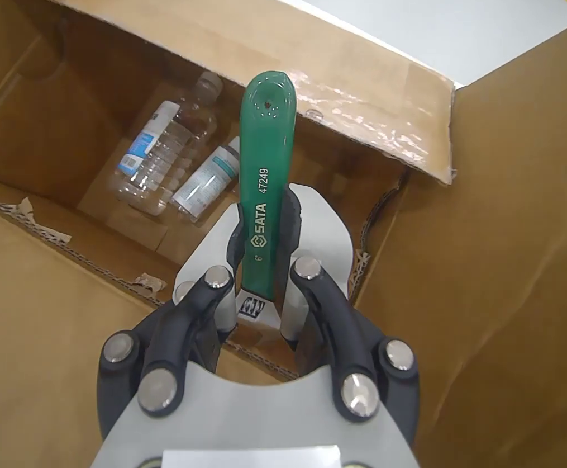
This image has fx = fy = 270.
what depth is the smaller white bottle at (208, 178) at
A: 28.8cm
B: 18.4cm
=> A
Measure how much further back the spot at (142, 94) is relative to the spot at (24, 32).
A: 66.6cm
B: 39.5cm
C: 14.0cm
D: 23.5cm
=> C
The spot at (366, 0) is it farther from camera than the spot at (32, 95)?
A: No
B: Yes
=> B
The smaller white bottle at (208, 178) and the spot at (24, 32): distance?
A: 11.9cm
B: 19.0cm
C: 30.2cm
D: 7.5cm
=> B
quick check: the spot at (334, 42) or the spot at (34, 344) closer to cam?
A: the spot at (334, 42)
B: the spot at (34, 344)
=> B
